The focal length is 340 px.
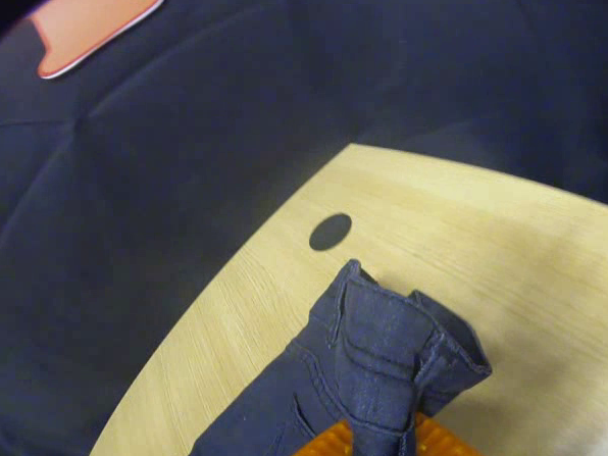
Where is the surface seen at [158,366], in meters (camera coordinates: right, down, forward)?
(-0.205, 0.193, 0.373)

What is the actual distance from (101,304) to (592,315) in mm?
471

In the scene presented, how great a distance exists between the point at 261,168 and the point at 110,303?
10.19 inches

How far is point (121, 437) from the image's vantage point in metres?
0.336

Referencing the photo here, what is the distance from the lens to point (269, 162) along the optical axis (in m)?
0.378

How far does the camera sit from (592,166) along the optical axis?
40.7cm

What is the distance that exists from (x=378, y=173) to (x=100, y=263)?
0.334m

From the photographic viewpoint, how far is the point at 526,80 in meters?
0.365

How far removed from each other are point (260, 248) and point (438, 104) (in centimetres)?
32.6

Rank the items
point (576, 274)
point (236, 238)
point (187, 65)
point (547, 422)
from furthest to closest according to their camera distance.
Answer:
point (236, 238), point (187, 65), point (576, 274), point (547, 422)

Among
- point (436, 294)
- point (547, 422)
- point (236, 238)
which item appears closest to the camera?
point (547, 422)

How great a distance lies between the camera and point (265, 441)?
0.192m

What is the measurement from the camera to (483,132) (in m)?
0.437

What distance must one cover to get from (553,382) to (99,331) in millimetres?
469

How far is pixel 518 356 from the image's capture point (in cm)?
13.8

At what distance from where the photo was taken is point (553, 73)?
0.331 metres

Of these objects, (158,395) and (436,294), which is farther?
(158,395)

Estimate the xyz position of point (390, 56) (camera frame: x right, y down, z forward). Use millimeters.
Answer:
(92, -254, 358)

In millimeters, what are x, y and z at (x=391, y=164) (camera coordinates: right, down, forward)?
(92, -81, 349)

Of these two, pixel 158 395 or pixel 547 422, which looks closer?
pixel 547 422

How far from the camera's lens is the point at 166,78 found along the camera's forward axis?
28.2 cm

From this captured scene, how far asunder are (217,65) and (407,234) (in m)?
0.274

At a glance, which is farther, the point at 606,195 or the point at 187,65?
the point at 606,195
